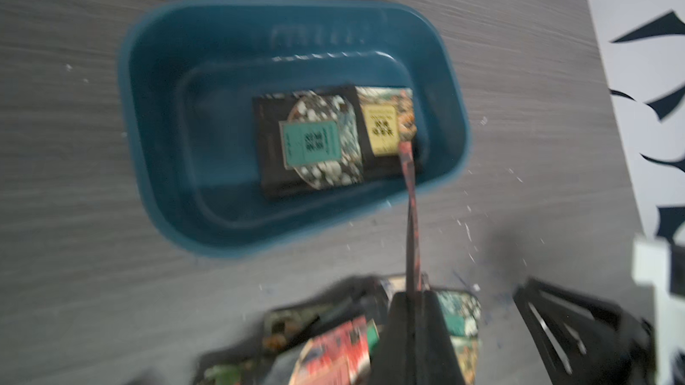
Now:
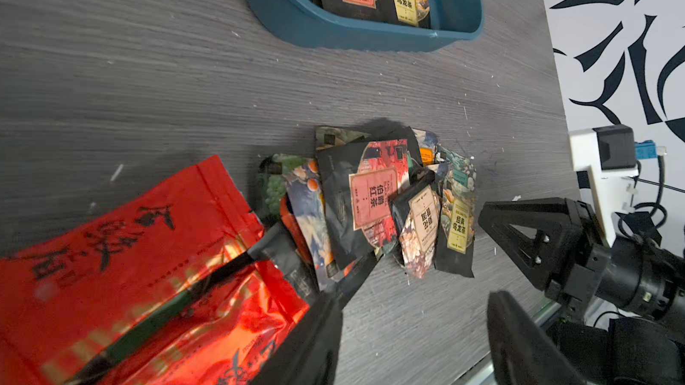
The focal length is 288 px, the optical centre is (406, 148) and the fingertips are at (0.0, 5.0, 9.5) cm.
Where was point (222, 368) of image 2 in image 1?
out of view
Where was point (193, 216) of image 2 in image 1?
out of view
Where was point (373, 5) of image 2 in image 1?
[337, 160]
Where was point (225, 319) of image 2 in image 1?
out of view
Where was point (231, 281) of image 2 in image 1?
out of view
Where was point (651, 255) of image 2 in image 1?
out of view
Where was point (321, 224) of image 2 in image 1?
out of view
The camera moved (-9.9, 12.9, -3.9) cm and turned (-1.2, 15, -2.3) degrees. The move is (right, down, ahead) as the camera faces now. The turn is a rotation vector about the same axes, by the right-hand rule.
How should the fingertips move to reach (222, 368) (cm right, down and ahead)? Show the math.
In image 1: out of view, so can't triangulate
Estimated depth ≈ 14.9 cm
Right of the camera ≈ -9.6 cm
Down from the camera ≈ 10.7 cm
Offset = (right, down, depth) - fingertips = (-9.6, 10.7, 14.9) - (0.0, 5.0, 9.5) = (-9.6, 5.7, 5.4) cm
Between the fingers? no
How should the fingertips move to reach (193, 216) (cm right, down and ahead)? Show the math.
In image 1: out of view, so can't triangulate
Estimated depth ≈ 15.4 cm
Right of the camera ≈ -11.4 cm
Down from the camera ≈ 3.4 cm
Offset = (right, down, depth) - fingertips = (-11.4, 3.4, 15.4) - (0.0, 5.0, 9.5) = (-11.4, -1.6, 5.9) cm
Between the fingers? no
